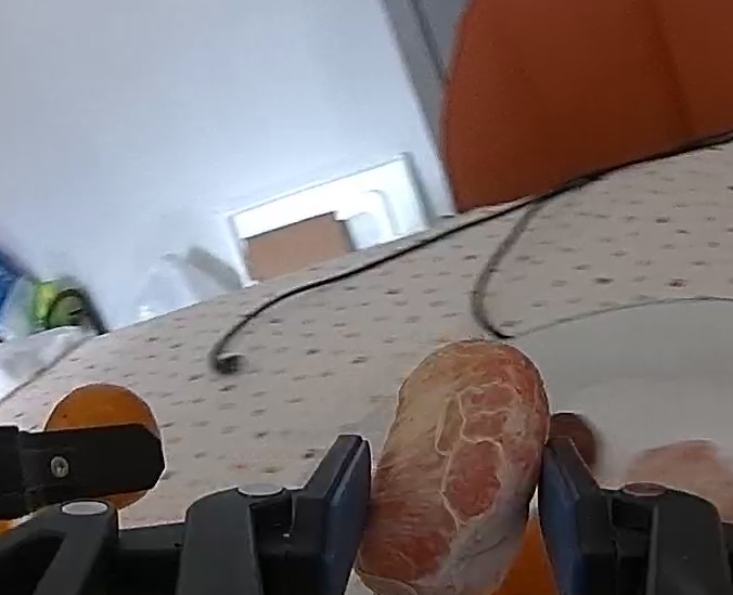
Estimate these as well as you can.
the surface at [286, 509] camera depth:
10.2 centimeters
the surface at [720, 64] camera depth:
72.3 centimeters
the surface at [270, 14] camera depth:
176.6 centimeters
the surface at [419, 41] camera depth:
172.8 centimeters
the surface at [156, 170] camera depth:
195.6 centimeters
